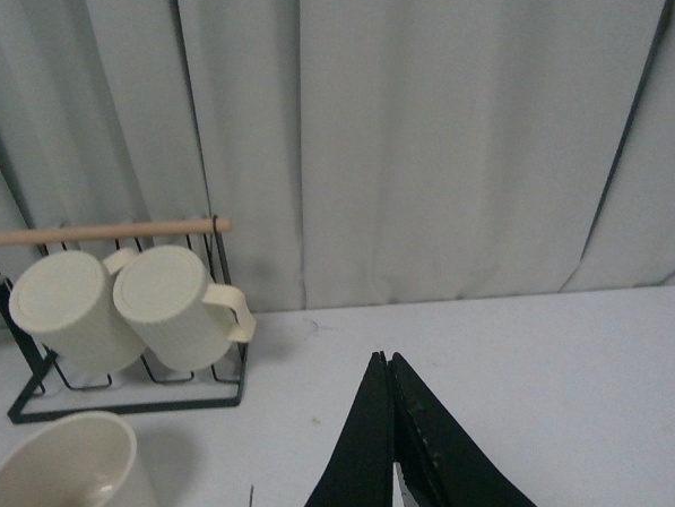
the spot at pixel (81, 79) camera distance - 0.393 metres
camera-nearest of the spot at pixel (518, 239) and the spot at pixel (210, 243) - the spot at pixel (210, 243)
proximity winner the spot at pixel (498, 32) vs the spot at pixel (632, 157) - the spot at pixel (498, 32)
the spot at pixel (51, 89) depth estimate - 0.387 metres
point-to-point distance the spot at pixel (51, 89)–the spot at pixel (632, 157) - 0.562 metres
line length the spot at pixel (518, 239) to the spot at pixel (498, 32) - 0.235 metres
the spot at pixel (81, 79) / the spot at pixel (210, 243) distance - 0.182 metres
